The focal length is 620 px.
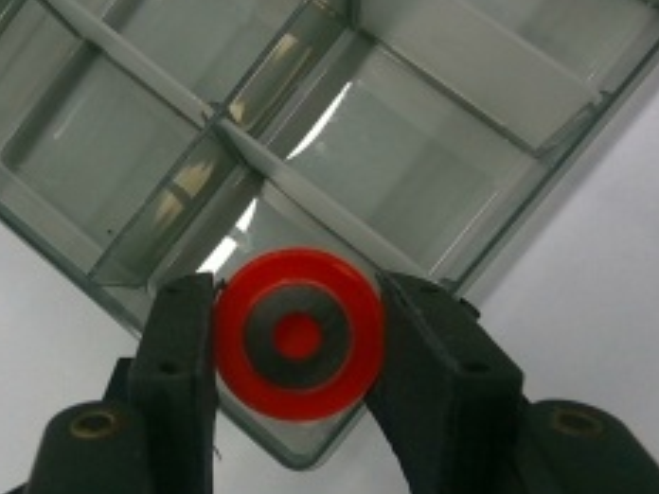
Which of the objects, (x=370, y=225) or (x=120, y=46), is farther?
(x=370, y=225)

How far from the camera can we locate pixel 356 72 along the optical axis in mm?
176

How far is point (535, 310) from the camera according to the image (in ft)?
0.560

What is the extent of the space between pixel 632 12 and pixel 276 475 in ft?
0.511

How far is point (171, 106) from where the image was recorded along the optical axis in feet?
0.578

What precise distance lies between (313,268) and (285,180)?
0.071m

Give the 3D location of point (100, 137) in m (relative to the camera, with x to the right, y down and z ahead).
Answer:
(-0.067, -0.032, 0.176)

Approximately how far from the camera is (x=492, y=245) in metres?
0.134

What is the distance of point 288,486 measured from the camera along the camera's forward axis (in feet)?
0.556

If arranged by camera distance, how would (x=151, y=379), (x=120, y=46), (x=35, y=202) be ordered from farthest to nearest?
(x=35, y=202) → (x=120, y=46) → (x=151, y=379)

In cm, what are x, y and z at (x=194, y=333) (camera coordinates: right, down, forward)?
(-1.7, 1.1, 7.8)

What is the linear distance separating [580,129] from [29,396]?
16.2 cm

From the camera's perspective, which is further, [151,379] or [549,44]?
[549,44]

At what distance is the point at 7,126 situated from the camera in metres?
0.175

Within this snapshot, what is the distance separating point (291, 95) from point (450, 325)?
0.108m

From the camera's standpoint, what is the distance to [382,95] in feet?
0.576

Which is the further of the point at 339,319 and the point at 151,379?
the point at 339,319

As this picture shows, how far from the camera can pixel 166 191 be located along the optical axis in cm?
13.8

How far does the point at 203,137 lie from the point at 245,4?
6.4cm

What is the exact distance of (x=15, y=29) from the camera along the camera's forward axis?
0.154 m

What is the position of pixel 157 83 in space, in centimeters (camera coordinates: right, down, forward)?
(-4.5, -4.2, 15.8)

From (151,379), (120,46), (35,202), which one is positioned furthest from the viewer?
(35,202)

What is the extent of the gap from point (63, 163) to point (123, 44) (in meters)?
0.054
